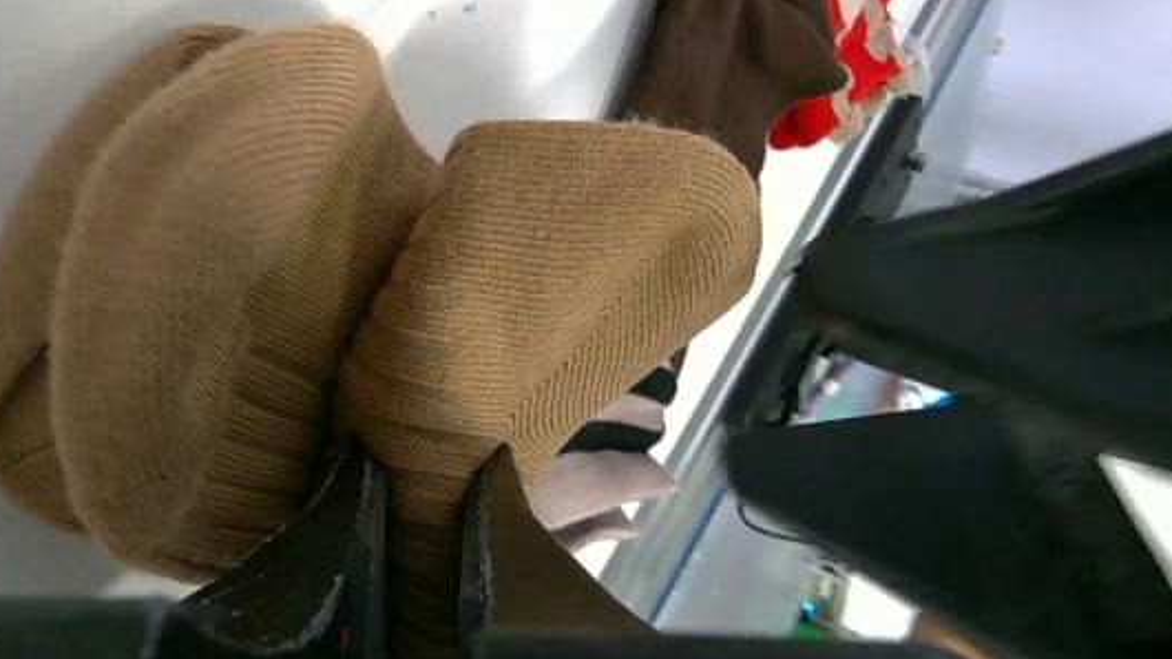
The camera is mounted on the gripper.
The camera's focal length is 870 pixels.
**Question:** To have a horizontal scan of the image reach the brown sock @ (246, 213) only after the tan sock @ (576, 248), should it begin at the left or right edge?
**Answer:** Right

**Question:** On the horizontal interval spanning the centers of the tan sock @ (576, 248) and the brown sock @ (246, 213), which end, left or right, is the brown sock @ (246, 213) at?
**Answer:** Left

